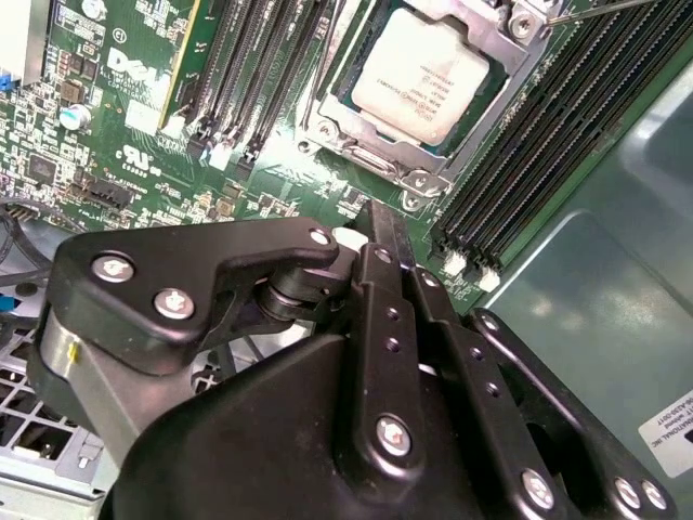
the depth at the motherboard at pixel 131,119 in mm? 185 mm
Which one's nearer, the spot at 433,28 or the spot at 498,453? the spot at 498,453
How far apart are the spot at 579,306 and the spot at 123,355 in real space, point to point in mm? 167 mm
